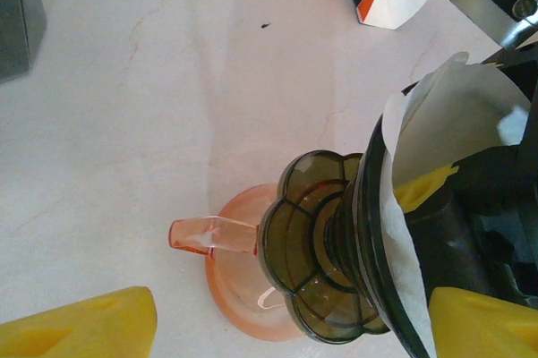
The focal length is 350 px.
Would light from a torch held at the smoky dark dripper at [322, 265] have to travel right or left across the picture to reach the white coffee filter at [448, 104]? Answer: right
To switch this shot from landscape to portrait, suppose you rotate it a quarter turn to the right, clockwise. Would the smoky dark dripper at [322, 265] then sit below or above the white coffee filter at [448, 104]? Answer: above
